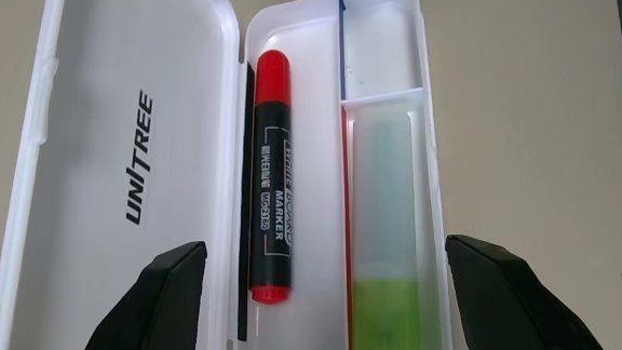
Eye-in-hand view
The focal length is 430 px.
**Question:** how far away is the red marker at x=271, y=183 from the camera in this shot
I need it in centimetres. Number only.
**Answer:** 19.0

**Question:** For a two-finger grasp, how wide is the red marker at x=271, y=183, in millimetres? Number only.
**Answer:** 18

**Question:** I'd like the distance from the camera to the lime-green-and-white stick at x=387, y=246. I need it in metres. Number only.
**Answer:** 0.178

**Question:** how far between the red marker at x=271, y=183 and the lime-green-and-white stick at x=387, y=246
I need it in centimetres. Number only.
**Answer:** 5.8

